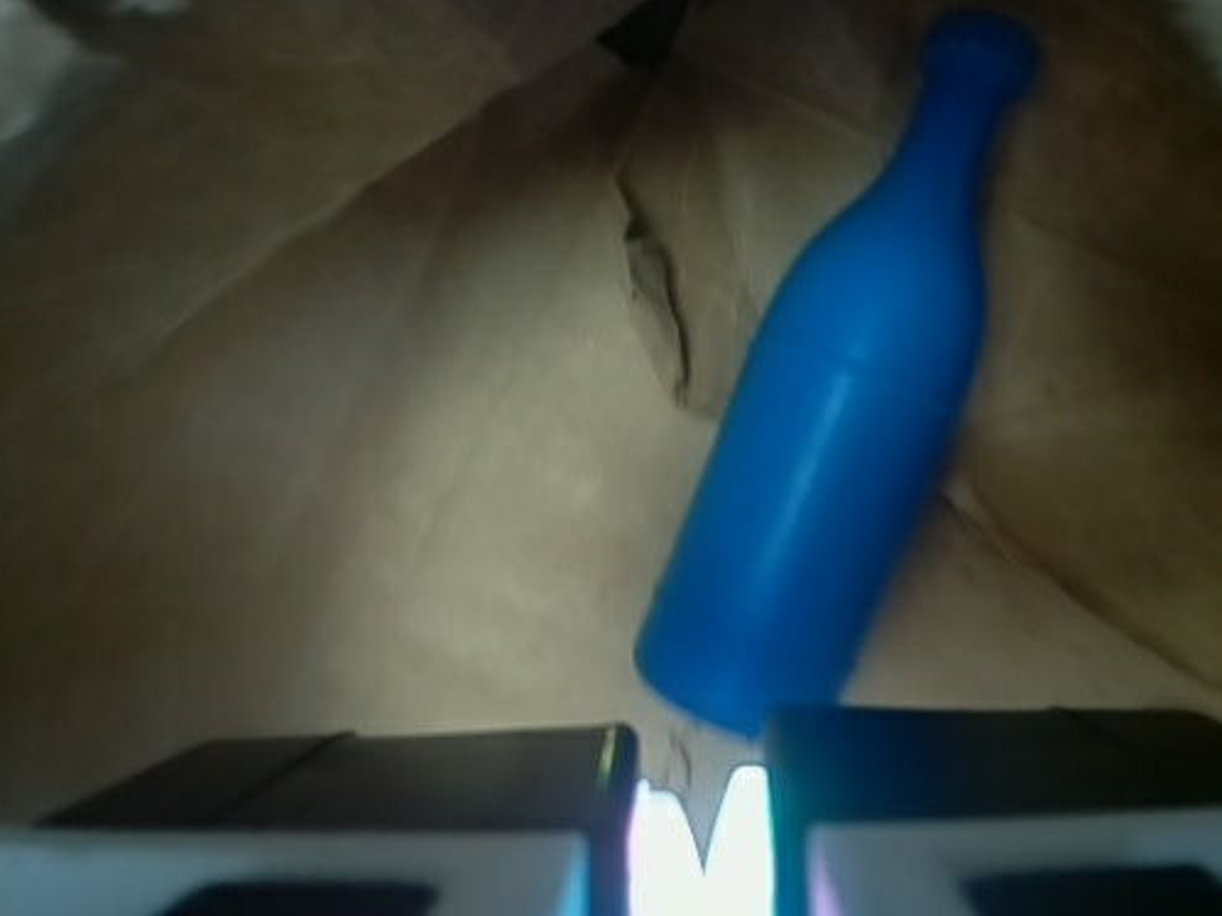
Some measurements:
The physical length of the blue bottle comes to roughly 10.9 cm.
Measured across, the blue bottle comes to 3.1 cm.
